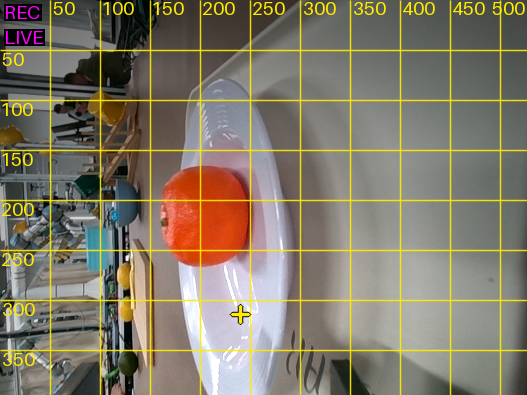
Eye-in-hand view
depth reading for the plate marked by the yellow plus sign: 30.5 cm
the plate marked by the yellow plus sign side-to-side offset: 1.1 cm to the right
